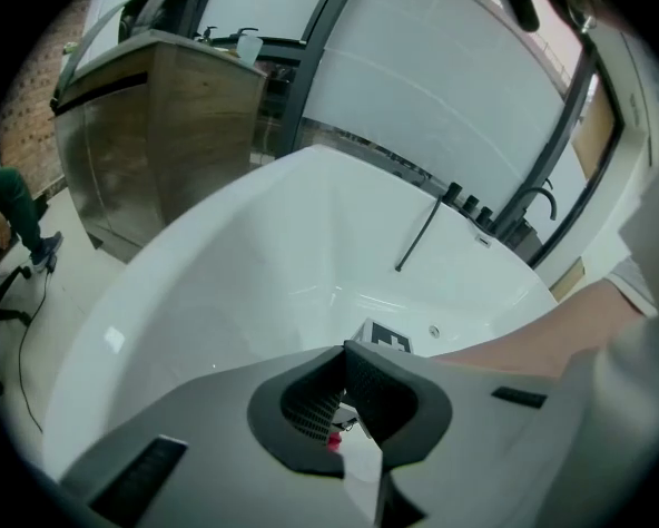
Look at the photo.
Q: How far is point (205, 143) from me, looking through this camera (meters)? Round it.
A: 0.34 meters
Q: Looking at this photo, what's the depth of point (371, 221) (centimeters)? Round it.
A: 49 centimeters
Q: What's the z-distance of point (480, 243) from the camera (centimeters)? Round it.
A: 48 centimeters
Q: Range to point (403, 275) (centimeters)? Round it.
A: 58 centimeters
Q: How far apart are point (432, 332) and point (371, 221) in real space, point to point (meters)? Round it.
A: 0.54 meters
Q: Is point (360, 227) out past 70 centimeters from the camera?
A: No
